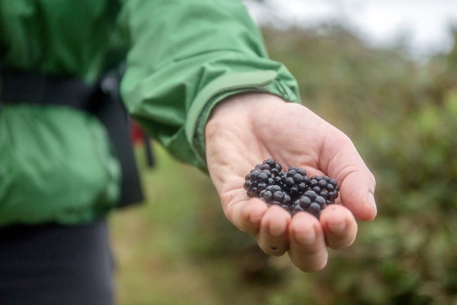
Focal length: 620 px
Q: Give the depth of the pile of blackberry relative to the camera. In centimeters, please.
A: 44.5
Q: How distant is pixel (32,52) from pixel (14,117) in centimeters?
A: 5.8
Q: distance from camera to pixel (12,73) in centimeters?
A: 54.0
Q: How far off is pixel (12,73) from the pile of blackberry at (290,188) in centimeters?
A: 26.7
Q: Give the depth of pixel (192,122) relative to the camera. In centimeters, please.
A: 46.8
